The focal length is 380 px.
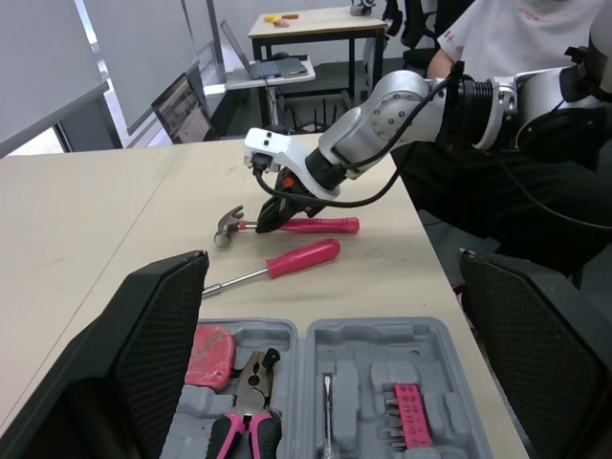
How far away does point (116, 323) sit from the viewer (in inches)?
2.50

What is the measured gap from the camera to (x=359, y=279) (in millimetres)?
407

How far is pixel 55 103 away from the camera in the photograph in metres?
0.958

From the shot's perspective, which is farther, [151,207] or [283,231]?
[151,207]

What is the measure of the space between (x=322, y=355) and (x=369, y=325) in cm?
4.9

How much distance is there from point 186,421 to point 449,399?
19.4 centimetres

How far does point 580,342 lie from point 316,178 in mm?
365

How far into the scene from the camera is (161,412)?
71mm

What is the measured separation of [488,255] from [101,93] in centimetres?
144.7

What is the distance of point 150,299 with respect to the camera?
6.9cm

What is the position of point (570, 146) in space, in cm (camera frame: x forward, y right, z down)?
(32.7, 23.2, -7.3)

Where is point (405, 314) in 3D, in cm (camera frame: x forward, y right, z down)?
(36.2, 9.5, 8.1)

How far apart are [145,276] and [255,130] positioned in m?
0.368

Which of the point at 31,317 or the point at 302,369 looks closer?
the point at 302,369

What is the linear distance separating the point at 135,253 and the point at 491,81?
45.0cm

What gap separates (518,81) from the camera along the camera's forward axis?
13.66 inches

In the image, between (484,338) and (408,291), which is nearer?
(484,338)

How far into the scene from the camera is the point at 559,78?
32.1cm

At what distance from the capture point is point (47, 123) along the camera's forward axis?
0.925 metres

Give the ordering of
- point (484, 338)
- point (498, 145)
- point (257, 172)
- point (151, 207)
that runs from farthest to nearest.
point (151, 207) > point (257, 172) > point (498, 145) > point (484, 338)

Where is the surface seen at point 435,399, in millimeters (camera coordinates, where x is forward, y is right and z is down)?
(273, 94, 123)

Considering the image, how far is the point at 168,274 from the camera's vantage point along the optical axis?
79 mm

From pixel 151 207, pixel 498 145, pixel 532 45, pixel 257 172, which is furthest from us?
pixel 532 45
